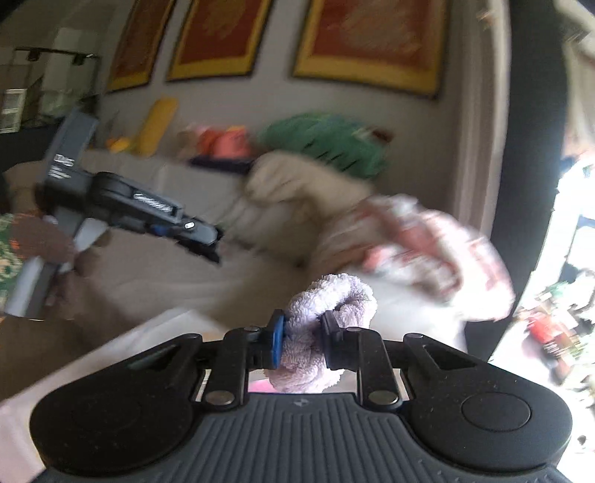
How far is the point at 348,172 from where the picture was taken? Report lengths in millimetres.

The camera is 930 mm from the point at 348,172.

If I'm looking through this camera, how far away is the point at 234,75? Report lengths in millimetres.

Maybe 1248 mm.

Guess how far the point at 302,140 is from the lens. Report lengths in millimetres.

Its depth is about 954 mm.

How far back from the point at 329,97 is the point at 96,70 along the optical axis? Report lengths in millimetres.

Approximately 593 mm.

Could you figure out which of the point at 203,246 and the point at 403,130 is farther away?

The point at 403,130, by depth.

